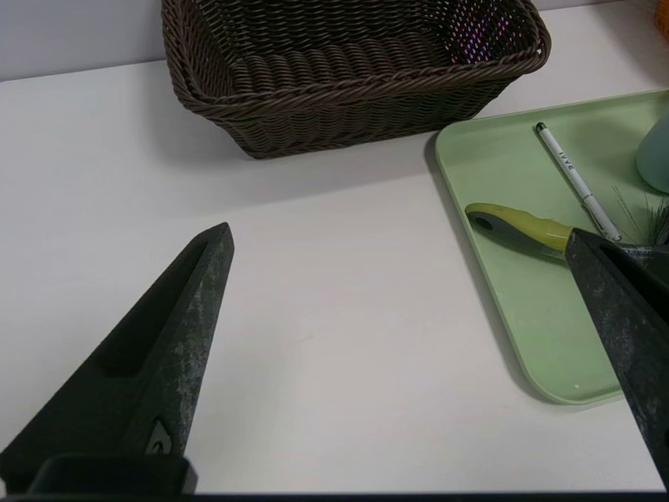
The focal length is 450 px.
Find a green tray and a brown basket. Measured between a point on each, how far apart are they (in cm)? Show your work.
Green tray: at (495, 162), depth: about 41.9 cm
Brown basket: at (403, 77), depth: about 33.3 cm
Difference in the image plane: about 10.5 cm
Depth difference = 41.9 - 33.3 = 8.6 cm
Straight-line distance = sqrt(difference in the image plane^2 + depth difference^2) = sqrt(10.5^2 + 8.6^2) = 13.6 cm
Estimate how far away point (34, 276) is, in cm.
35.6
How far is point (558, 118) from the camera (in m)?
0.449
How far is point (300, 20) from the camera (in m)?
0.455
